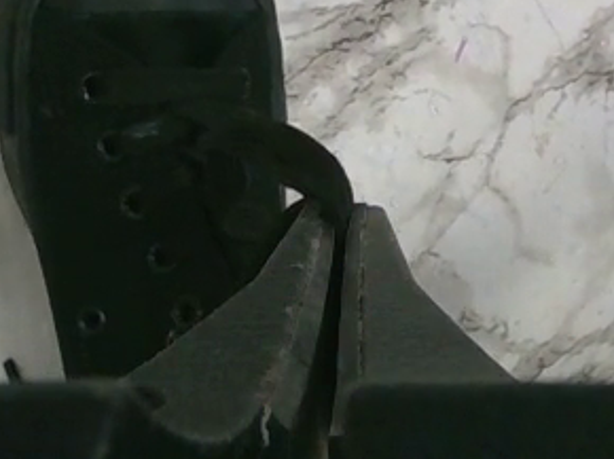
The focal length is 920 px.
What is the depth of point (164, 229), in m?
0.249
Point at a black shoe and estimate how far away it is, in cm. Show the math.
Location: (153, 155)
Edge pixels: (2, 153), (277, 44)
Size in pixels = √((277 - 2)² + (153 - 44)²) = 296 px
Physical size ≈ 8.4 cm
Distance from the camera = focal length × physical size / size in pixels = 920 × 8.4 / 296 = 26.1 cm
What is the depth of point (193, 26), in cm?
25.7
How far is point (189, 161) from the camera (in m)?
0.252
